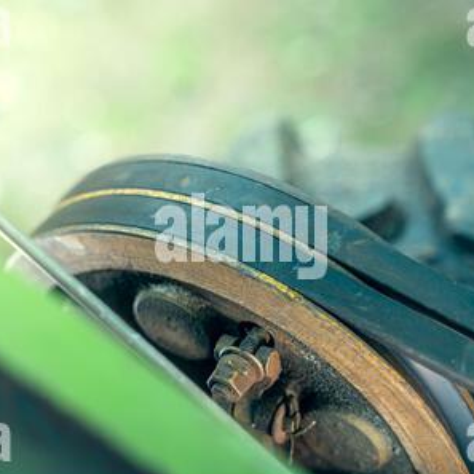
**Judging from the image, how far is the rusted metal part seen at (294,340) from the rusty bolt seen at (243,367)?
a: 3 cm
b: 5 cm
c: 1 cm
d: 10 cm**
a

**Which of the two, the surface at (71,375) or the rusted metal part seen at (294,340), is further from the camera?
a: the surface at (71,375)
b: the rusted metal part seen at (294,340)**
b

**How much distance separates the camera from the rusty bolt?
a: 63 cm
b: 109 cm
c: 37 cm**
a

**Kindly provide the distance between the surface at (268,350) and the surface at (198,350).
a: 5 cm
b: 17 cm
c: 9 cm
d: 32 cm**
a

